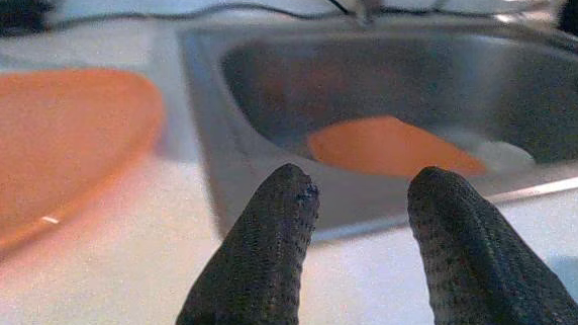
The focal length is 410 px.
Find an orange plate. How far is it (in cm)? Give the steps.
Pixel: (387, 146)
Opposite edges: (308, 137), (467, 153)
Apparent size = sqrt((467 - 308)**2 + (153 - 137)**2) = 160 px
True size ~ 19.7 cm
Depth = focal length * true size / apparent size = 410 * 19.7 / 160 = 50.5 cm
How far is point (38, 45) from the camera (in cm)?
40.8
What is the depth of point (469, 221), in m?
0.075
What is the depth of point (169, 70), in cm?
37.8
